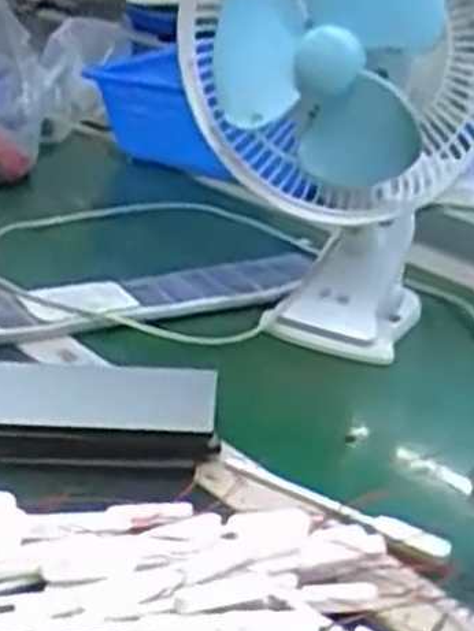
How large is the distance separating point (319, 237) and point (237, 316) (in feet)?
0.52

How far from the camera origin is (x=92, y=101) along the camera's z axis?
123.6 centimetres

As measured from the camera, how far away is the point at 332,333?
2.418ft

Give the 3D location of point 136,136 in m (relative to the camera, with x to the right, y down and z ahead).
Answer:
(-0.114, -0.200, 1.156)

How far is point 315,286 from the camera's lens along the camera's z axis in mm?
775

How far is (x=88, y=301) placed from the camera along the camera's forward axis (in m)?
0.76

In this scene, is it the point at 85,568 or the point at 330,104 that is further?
the point at 330,104

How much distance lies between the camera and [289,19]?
663mm

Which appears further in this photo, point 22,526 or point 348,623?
point 22,526

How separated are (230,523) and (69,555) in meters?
0.09

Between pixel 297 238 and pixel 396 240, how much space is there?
197 millimetres

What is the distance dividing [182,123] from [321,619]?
0.72 metres

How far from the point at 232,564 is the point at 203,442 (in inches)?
4.48

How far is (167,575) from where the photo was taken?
0.45 metres

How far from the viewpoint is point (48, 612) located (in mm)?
442

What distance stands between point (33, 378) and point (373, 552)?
24.7 cm

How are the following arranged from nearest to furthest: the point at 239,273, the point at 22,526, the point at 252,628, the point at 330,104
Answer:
the point at 252,628 < the point at 22,526 < the point at 330,104 < the point at 239,273

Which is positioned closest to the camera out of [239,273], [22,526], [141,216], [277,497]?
[22,526]

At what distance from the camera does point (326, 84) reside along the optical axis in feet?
2.23

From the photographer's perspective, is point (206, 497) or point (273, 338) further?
point (273, 338)

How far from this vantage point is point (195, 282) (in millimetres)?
812

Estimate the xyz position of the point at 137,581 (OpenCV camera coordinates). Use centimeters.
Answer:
(-4.7, 12.4, 45.3)

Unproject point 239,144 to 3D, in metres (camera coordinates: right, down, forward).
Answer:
(0.001, -0.117, 0.708)
